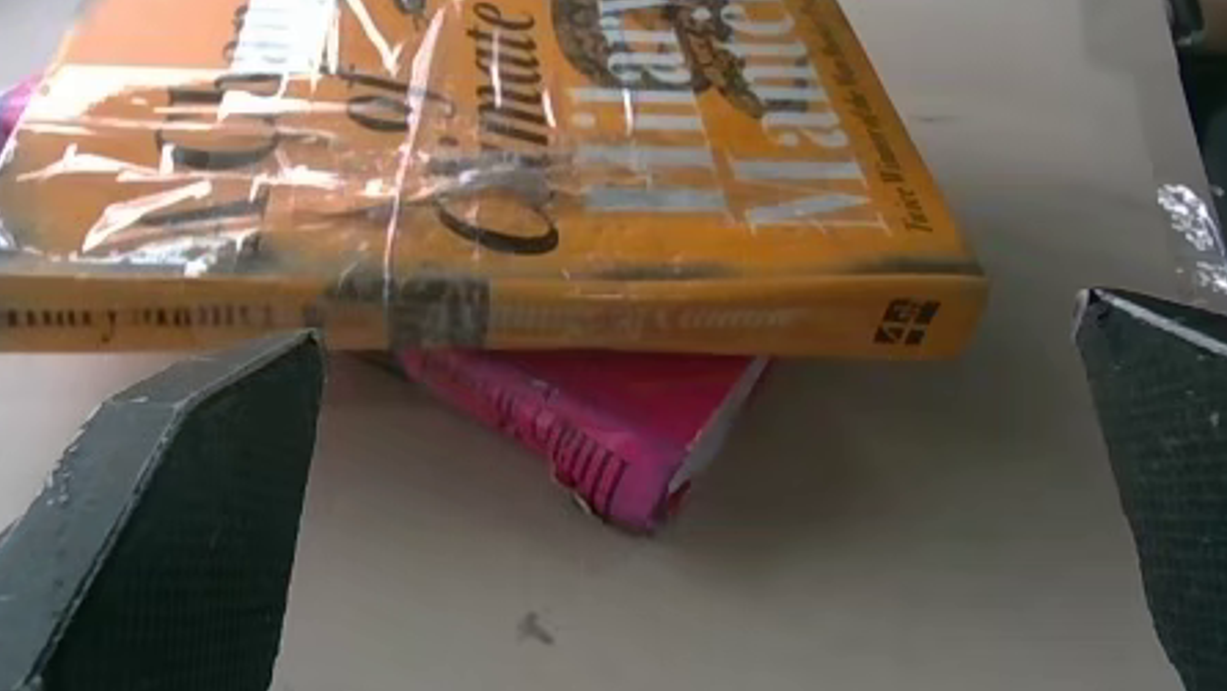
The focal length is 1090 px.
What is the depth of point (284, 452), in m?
0.091
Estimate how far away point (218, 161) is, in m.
0.259
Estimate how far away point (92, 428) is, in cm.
7.4
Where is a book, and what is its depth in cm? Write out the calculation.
Pixel: (372, 150)
Opposite edges: (10, 147), (915, 154)
Apparent size = √((915 - 10)² + (154 - 147)²) = 905 px
True size ≈ 22.6 cm
Depth = focal length · true size / apparent size = 1090 · 22.6 / 905 = 27.2 cm
